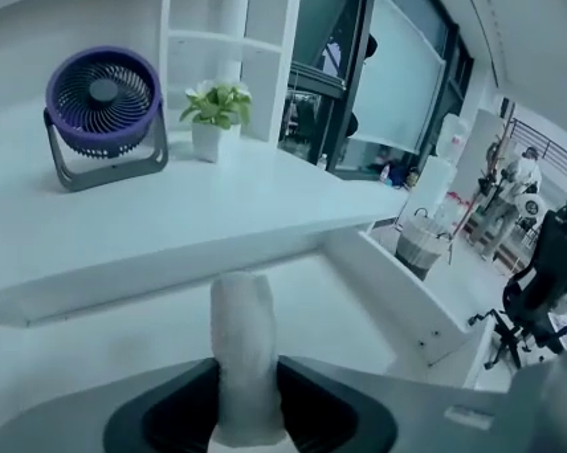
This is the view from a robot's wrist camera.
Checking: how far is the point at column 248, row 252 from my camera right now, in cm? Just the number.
30.2

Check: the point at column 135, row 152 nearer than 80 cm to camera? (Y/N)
Y

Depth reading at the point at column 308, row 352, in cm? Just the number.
22.2

